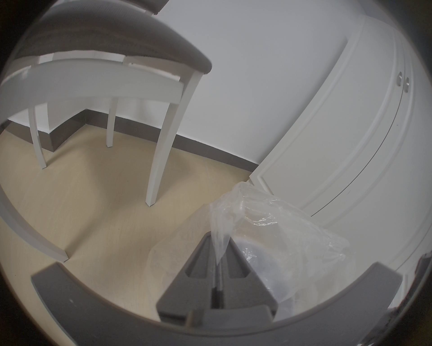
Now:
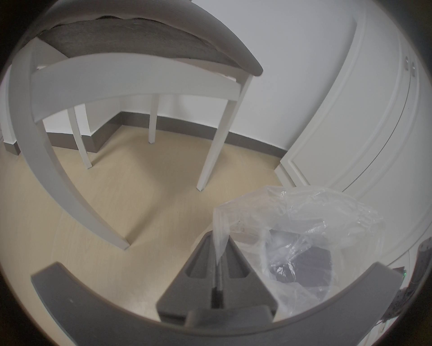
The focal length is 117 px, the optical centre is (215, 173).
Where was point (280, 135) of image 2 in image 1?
[252, 147]
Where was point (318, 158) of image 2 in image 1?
[288, 175]
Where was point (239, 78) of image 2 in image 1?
[183, 76]
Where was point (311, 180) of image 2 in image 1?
[280, 198]
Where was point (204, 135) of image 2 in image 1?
hidden
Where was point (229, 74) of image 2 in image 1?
[174, 72]
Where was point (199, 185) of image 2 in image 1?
[147, 199]
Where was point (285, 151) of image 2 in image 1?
[256, 165]
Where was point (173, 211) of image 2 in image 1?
[115, 227]
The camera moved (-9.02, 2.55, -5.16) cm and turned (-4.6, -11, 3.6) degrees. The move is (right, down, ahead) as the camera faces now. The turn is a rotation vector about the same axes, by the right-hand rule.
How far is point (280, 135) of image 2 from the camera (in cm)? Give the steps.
Same point in image 1: (252, 147)
Lens distortion: too large to triangulate
Depth ≈ 81.2 cm
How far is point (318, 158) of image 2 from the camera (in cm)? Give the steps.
Same point in image 1: (288, 175)
Lens distortion: too large to triangulate
Depth ≈ 48.0 cm
